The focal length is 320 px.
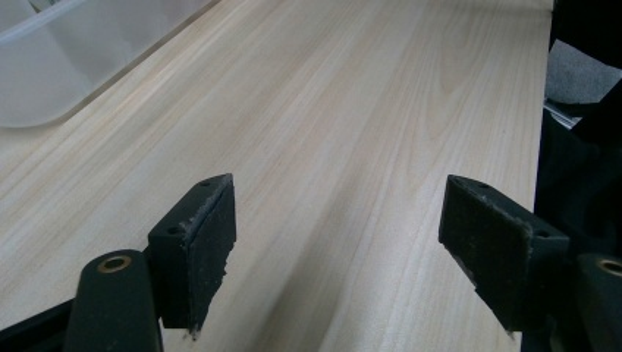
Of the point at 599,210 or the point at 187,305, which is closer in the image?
the point at 187,305

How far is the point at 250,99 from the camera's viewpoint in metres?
0.171

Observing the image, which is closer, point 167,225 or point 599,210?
point 167,225

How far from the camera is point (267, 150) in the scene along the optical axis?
15.9 centimetres

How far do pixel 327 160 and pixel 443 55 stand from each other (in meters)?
0.130

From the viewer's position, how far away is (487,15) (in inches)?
10.24

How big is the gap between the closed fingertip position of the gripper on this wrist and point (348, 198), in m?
0.044

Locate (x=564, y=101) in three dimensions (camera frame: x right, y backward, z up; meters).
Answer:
(1.112, -1.388, 0.327)

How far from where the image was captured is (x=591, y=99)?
1.442 m

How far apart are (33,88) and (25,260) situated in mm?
63

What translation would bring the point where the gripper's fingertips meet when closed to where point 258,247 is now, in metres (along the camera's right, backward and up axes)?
(-0.032, -0.023, -0.023)

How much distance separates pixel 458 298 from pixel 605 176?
0.249 meters

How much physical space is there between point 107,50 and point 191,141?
52 millimetres

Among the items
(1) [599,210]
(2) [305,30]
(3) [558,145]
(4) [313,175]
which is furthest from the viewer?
(3) [558,145]

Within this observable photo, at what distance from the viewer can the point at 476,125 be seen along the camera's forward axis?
0.198m

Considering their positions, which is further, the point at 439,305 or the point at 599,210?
the point at 599,210

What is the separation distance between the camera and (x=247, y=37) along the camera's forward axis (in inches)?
7.52

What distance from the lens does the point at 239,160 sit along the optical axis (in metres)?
0.153

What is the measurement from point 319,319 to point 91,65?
142 mm

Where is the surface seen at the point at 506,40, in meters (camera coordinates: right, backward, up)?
(0.154, -0.249, 0.107)

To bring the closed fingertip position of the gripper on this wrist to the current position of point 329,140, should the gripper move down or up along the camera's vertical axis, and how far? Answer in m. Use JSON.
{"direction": "up", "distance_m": 0.027}

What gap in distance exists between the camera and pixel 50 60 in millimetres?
114

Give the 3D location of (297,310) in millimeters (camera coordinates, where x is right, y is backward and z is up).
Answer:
(-6, -129, -54)

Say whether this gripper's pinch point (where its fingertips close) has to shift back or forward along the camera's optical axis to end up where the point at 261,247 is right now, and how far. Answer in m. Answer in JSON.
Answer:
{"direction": "forward", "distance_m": 0.023}

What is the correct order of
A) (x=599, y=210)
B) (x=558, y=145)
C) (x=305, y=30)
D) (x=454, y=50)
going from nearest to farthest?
(x=305, y=30) → (x=454, y=50) → (x=599, y=210) → (x=558, y=145)

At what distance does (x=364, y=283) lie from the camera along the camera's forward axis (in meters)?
0.139

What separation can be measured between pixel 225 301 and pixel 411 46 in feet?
0.652
